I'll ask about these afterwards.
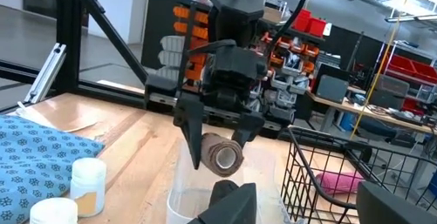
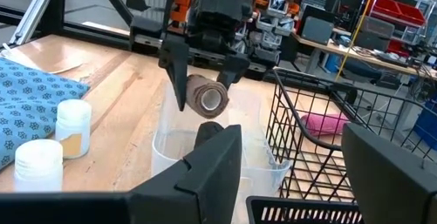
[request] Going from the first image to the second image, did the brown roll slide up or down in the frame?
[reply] up
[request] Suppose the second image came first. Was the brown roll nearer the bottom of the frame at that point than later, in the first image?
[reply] no
